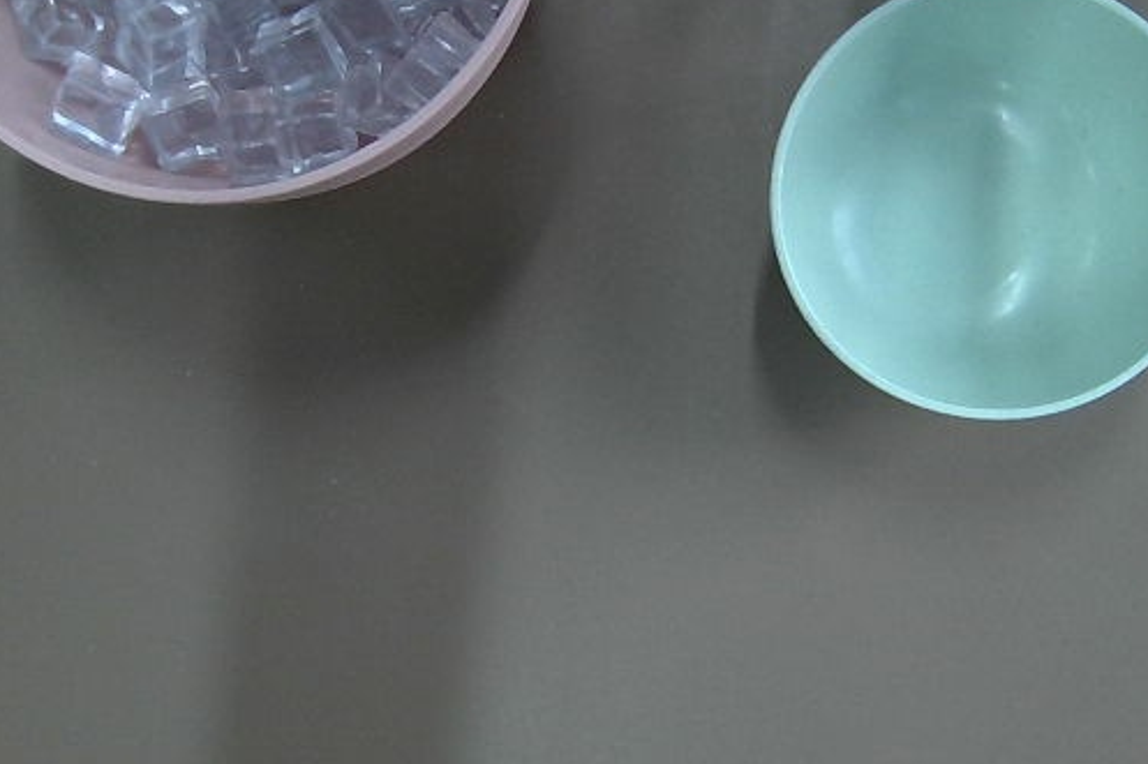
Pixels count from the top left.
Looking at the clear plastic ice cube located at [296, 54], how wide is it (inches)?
1.0 in.
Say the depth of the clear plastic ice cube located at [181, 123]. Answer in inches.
13.3 in.
